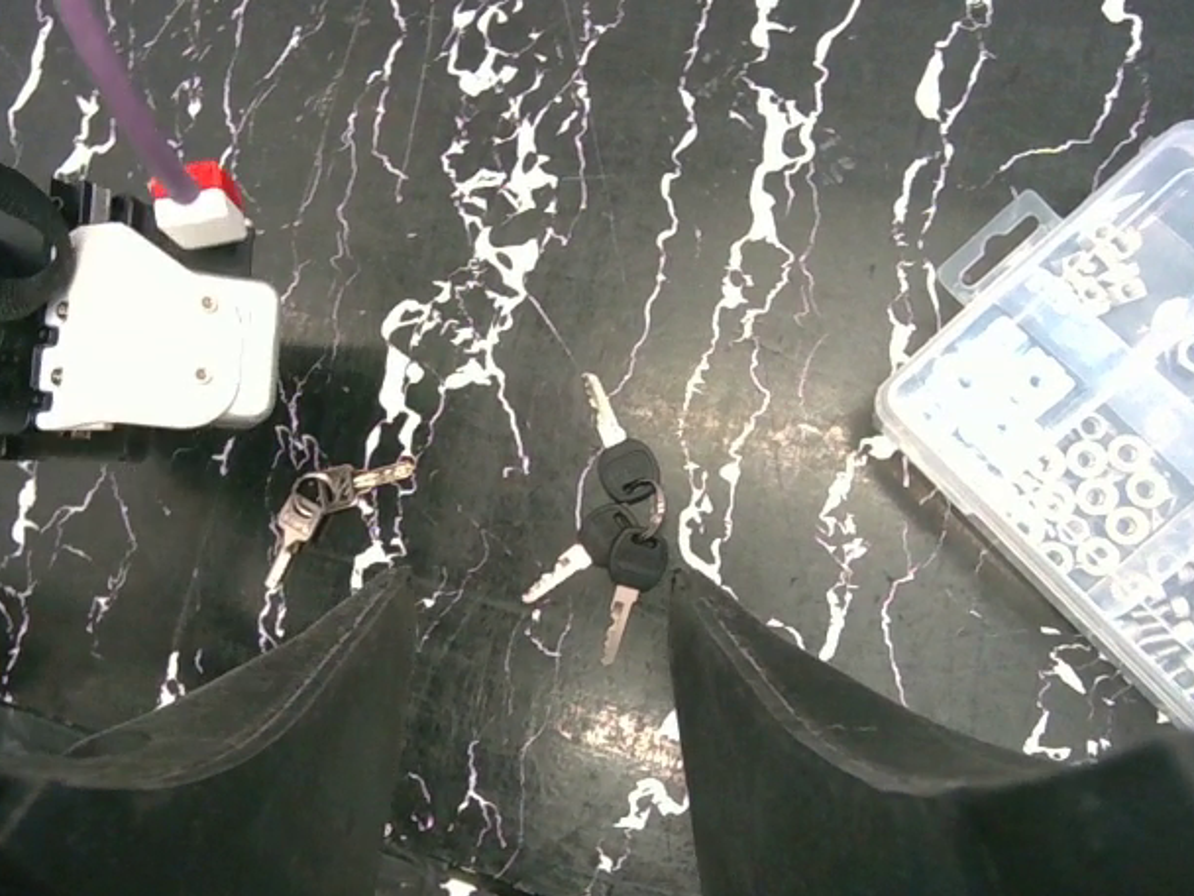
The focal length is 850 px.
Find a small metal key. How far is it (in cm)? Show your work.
Pixel: (637, 564)
Endpoints: (605, 662), (645, 541)
Span in the image = sqrt((645 - 605)^2 + (662 - 541)^2) = 127 px
True span: about 4.9 cm
Distance from the camera = focal length * true span / span in the image = 850 * 4.9 / 127 = 32.8 cm
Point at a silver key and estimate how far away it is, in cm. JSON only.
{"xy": [607, 427], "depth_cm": 33.7}
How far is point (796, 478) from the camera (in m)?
0.32
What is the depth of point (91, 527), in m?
0.38
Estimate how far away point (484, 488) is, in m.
0.34
